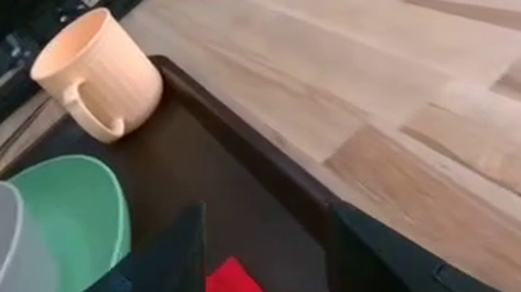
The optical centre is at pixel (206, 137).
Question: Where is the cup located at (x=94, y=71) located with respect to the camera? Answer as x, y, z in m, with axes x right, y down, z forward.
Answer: -0.097, -0.052, 0.401

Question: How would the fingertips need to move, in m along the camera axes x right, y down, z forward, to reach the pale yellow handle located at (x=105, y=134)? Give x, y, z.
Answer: -0.100, -0.020, 0.294

